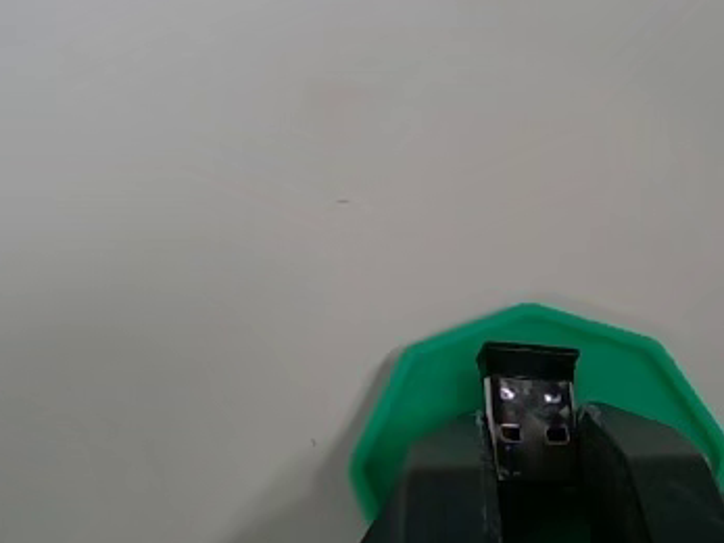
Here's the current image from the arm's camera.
### Give me the range from the camera to the green disc at pixel (420, 387). Reply in plain English.
The distance between the lens and the green disc at pixel (420, 387) is 11.5 centimetres.

### How far apart are the green disc at pixel (420, 387) and the receiver at pixel (531, 399) in real space, point to point? Reply in plain English.
The real-world distance between the green disc at pixel (420, 387) and the receiver at pixel (531, 399) is approximately 1.9 centimetres.

### Which object, point (126, 443) or the receiver at pixel (531, 399), has more distance to the camera? Reply in plain English.
From the camera's viewpoint, the farther of point (126, 443) and the receiver at pixel (531, 399) is point (126, 443).

### how far point (126, 443) from point (558, 184)
Reply in plain English.
The direct distance between point (126, 443) and point (558, 184) works out to 8.5 centimetres.

